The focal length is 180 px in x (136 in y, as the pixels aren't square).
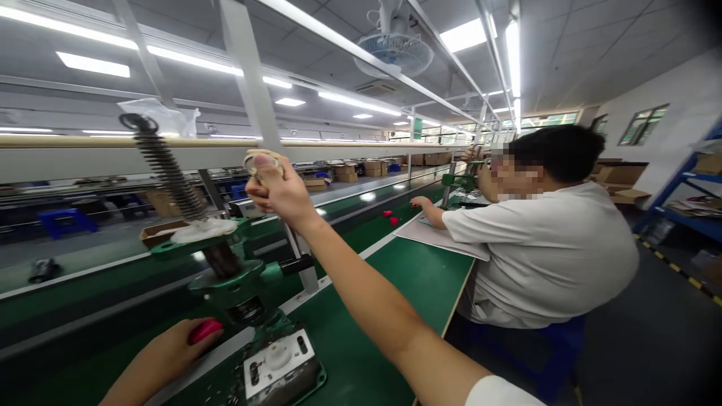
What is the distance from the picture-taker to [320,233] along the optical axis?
0.785 feet

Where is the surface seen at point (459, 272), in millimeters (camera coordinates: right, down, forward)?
(296, 287, 556)

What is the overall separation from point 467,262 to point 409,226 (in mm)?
325

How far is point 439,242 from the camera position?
0.705m

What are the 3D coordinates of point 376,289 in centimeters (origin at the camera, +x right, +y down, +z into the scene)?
(1.4, 15.4, 24.1)

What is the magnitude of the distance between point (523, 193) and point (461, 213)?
0.194 m

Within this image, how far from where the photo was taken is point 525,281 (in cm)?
57.1

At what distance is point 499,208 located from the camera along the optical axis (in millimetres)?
564

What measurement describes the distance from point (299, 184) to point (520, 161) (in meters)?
0.661

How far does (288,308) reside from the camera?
17.06 inches

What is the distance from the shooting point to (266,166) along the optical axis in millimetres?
212

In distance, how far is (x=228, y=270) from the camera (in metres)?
0.188

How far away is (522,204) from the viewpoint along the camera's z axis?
0.535 m

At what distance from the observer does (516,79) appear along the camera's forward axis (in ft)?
3.650

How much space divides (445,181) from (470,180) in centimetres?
12.2

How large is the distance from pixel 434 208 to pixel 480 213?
266 mm

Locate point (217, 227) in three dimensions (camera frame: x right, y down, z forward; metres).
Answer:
(-0.140, 0.028, 0.165)
